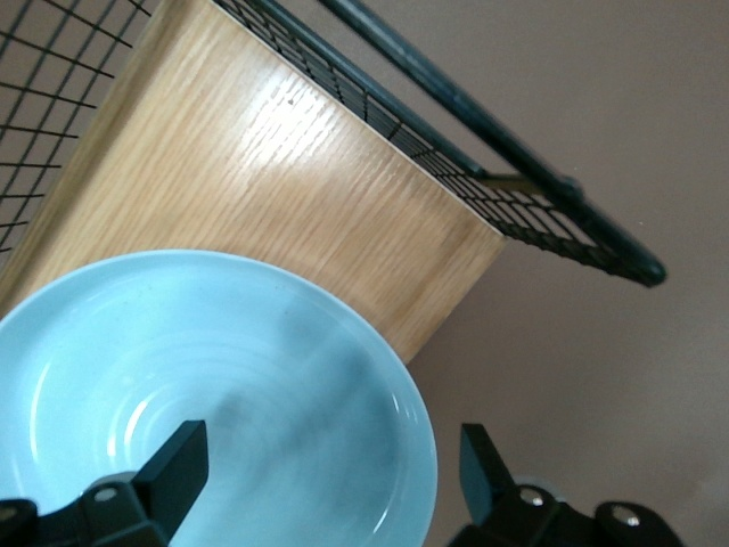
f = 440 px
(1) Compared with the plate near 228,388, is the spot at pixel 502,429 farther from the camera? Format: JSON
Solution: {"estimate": true}
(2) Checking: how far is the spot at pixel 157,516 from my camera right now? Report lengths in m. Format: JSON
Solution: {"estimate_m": 0.114}
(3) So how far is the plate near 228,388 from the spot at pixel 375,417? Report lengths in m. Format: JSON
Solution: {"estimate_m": 0.061}
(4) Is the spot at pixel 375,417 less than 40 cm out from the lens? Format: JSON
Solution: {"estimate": true}
